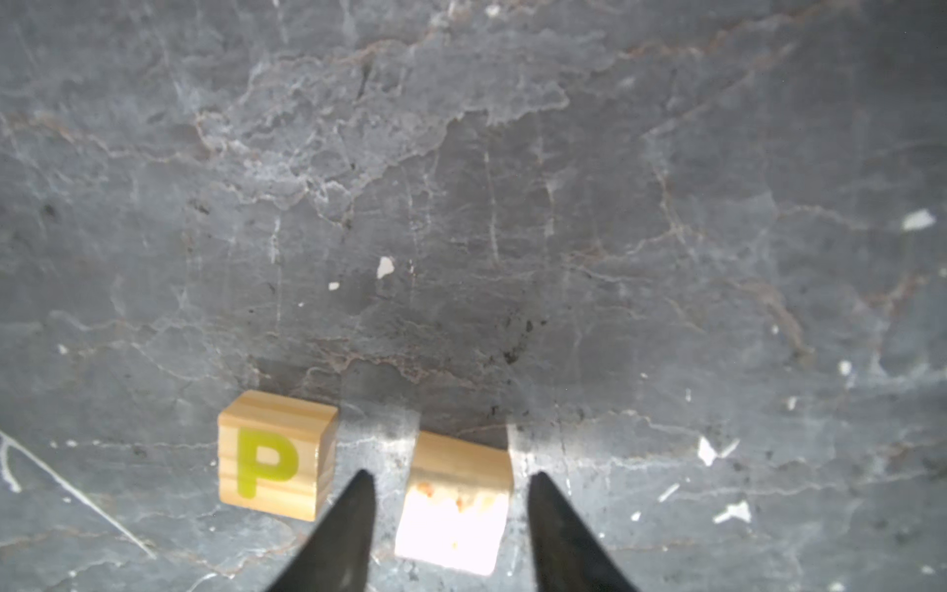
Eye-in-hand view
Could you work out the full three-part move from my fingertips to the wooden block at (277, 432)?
left 5.1 centimetres, then up 1.4 centimetres, then forward 0.5 centimetres
